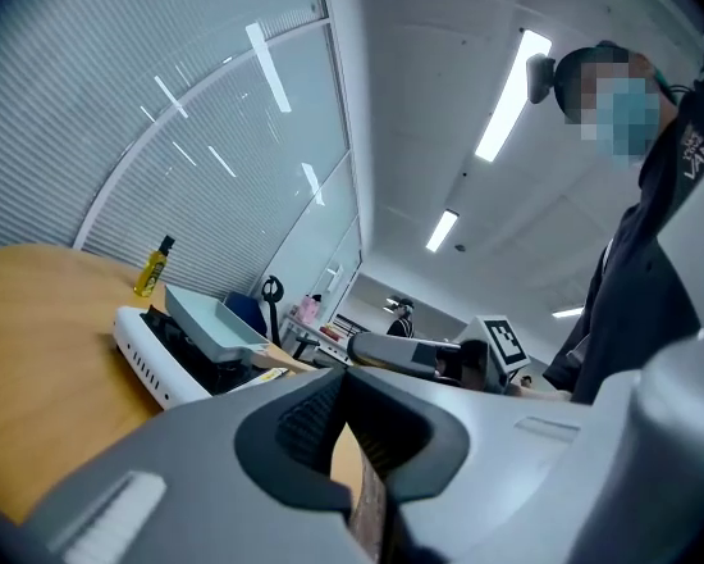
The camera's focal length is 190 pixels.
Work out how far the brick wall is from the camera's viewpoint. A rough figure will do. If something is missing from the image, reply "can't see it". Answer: can't see it
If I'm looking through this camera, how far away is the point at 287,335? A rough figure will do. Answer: Estimated at 220 centimeters.
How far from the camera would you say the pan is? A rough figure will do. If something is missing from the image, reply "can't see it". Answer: The pan sits about 42 centimeters away.
